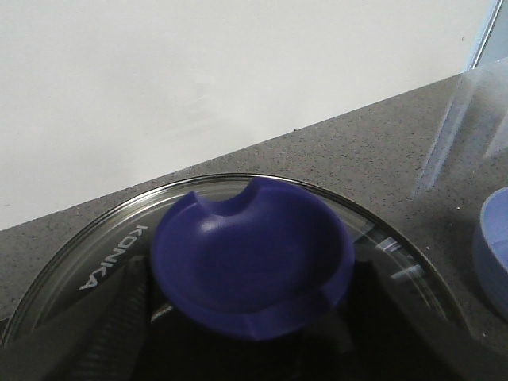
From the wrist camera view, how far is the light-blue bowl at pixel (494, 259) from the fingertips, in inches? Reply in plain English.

Distance from the fingertips to the light-blue bowl at pixel (494, 259): 10.0 inches.

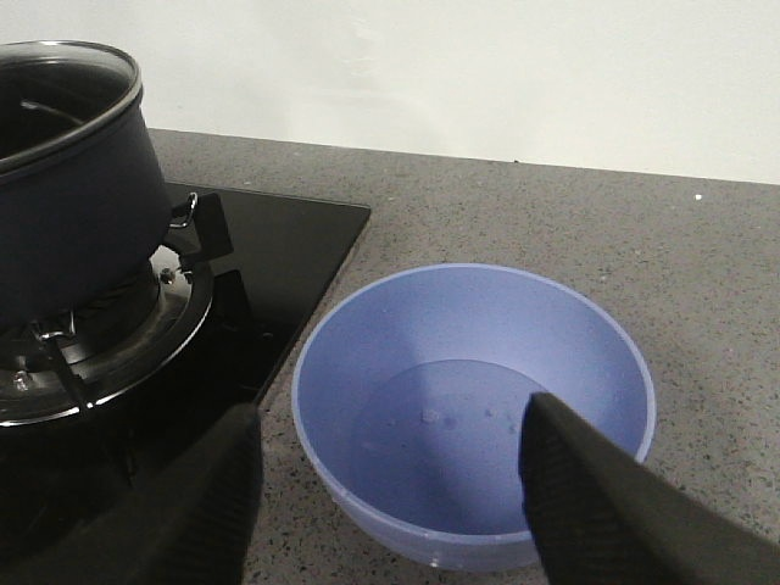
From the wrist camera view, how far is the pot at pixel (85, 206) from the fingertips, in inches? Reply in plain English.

Distance from the fingertips to the pot at pixel (85, 206): 9.1 inches.

